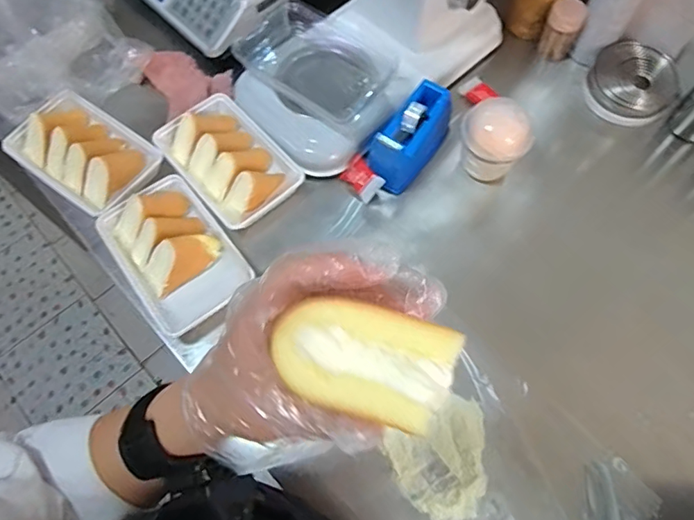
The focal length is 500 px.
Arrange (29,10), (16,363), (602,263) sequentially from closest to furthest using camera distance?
(29,10) < (602,263) < (16,363)

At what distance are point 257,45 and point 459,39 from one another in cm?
30.6

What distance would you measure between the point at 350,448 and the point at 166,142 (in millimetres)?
629

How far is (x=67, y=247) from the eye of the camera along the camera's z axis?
1482 mm

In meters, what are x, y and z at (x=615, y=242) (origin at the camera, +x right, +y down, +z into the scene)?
(0.470, -0.031, 0.880)

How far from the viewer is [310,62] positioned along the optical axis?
0.767m

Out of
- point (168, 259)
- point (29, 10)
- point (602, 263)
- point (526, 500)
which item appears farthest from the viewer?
point (602, 263)

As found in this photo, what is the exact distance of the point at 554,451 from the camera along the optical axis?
0.558 metres

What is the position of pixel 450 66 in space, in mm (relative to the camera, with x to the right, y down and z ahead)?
(157, -294, 765)

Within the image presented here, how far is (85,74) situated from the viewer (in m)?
0.748

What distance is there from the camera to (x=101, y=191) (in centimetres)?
67.9

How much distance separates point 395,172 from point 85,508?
1.671 ft

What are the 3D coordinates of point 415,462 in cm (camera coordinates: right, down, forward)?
(7.6, 22.4, 55.6)

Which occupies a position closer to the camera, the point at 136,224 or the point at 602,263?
the point at 136,224

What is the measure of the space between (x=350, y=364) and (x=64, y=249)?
1535 millimetres

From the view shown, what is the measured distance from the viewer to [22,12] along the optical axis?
0.698 m

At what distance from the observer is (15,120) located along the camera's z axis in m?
0.735

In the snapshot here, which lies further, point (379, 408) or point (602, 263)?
point (602, 263)

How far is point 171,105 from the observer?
2.449ft

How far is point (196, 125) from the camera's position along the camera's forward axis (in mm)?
695

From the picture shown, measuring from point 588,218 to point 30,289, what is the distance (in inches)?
57.18

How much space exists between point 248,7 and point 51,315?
109.6 cm
